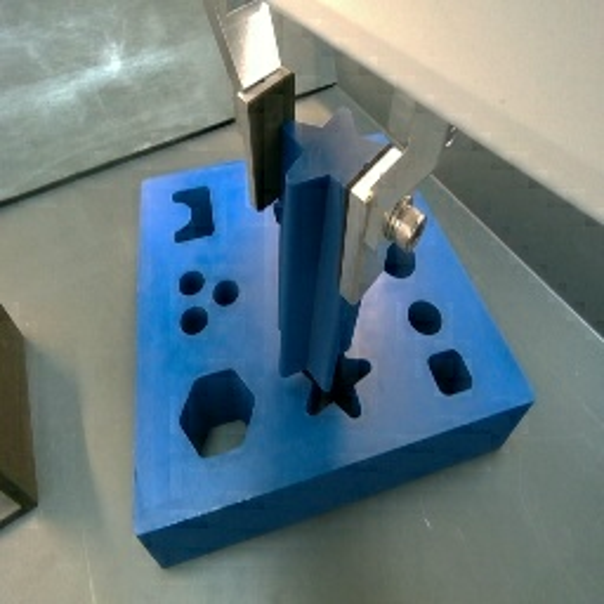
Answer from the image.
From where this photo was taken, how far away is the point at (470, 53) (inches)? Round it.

3 inches

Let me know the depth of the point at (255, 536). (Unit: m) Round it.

0.22 meters

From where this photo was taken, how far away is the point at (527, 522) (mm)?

226 millimeters

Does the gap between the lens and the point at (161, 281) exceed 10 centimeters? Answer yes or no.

yes

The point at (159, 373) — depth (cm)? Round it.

22 centimeters

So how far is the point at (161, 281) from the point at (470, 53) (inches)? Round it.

9 inches

